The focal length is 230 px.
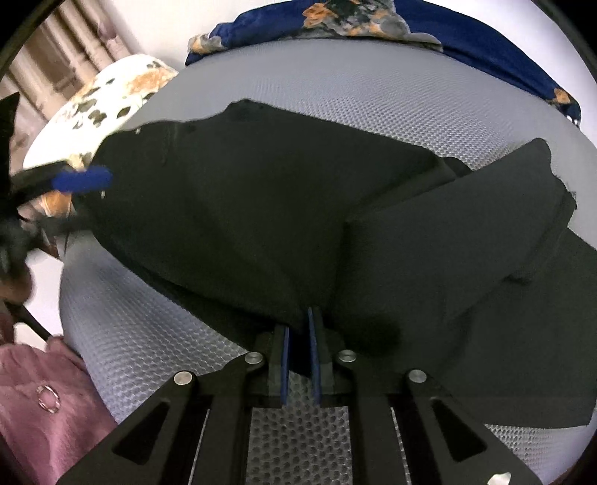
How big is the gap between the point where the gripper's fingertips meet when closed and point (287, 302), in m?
0.02

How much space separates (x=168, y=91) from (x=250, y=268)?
56.9 cm

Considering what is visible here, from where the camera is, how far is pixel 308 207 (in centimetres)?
18.0

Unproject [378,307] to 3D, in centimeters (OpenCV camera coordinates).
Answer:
(4.7, 3.1, 12.5)

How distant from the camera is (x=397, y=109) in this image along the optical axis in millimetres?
206

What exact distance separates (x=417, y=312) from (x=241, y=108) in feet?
0.98

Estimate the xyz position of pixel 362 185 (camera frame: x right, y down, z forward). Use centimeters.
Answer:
(5.2, -5.4, 17.4)

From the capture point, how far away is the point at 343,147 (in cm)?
19.5

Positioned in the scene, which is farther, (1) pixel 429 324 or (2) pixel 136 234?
(2) pixel 136 234

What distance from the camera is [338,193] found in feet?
0.58

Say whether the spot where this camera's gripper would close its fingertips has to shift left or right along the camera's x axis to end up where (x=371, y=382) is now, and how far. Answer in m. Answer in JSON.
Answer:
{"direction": "right", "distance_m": 0.024}

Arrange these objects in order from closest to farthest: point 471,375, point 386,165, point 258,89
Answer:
point 471,375
point 386,165
point 258,89

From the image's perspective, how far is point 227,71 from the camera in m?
0.35

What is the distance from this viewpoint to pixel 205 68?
0.40 m

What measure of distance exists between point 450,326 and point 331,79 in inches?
12.85

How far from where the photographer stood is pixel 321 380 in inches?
2.84

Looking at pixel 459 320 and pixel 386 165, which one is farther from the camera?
pixel 386 165

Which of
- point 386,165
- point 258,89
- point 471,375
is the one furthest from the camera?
point 258,89

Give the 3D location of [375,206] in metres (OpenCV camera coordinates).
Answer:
(0.057, -0.034, 0.159)

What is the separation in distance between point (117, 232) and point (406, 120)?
33.4cm

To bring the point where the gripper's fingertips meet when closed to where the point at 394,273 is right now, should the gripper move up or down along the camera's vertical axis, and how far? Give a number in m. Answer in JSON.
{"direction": "up", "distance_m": 0.024}

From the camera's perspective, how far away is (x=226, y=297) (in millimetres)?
154

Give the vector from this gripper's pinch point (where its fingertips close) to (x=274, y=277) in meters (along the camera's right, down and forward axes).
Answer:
(-0.018, -0.019, 0.031)

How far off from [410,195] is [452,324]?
0.321 feet

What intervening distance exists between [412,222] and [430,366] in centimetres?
9.5

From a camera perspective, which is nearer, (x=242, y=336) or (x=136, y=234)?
(x=242, y=336)

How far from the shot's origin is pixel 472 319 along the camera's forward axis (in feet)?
0.38
